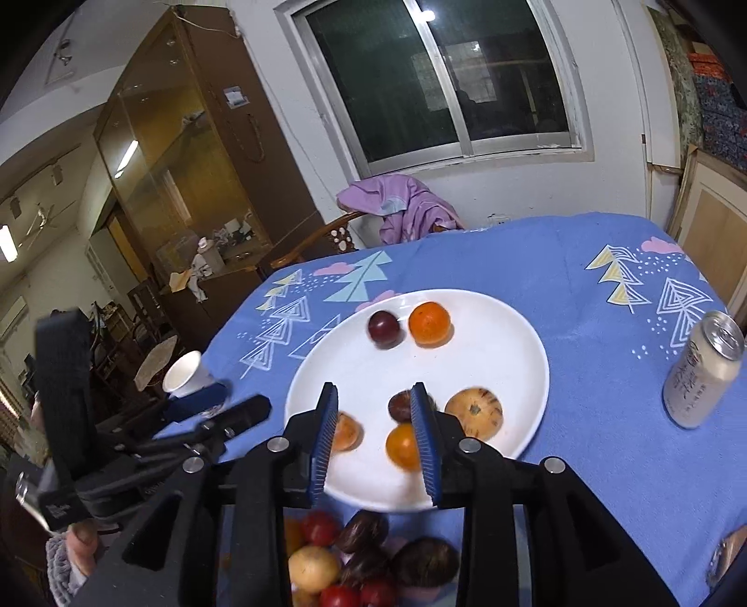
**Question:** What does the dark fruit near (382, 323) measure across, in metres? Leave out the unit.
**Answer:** 0.040

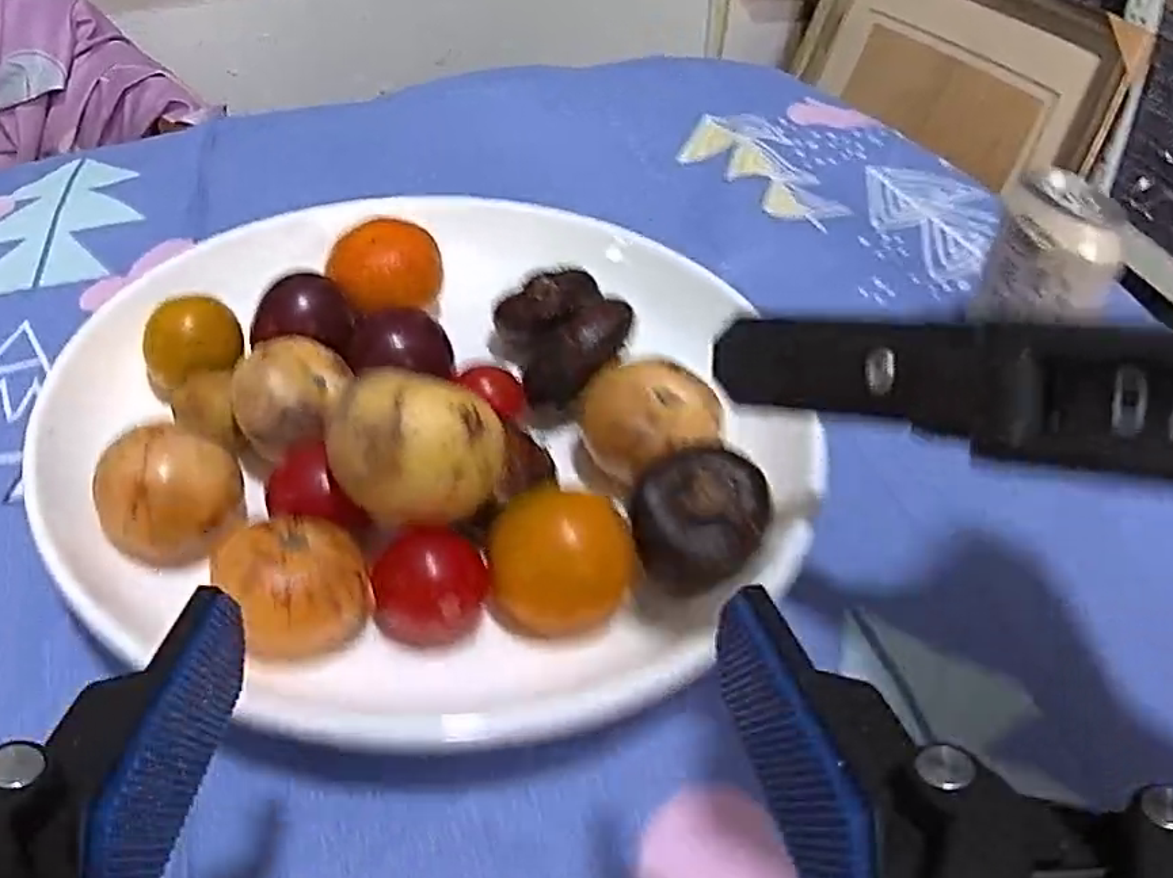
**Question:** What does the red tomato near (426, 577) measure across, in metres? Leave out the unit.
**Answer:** 0.030

